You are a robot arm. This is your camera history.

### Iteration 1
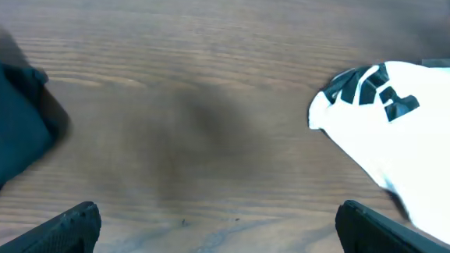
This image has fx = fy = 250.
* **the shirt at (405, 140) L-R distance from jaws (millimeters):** right by 248

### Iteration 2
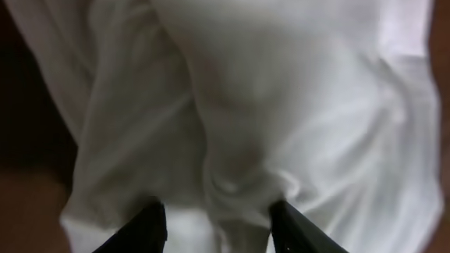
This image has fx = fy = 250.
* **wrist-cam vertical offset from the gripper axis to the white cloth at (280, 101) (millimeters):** up by 30
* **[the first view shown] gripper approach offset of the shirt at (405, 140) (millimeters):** 221
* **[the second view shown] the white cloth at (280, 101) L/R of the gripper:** right
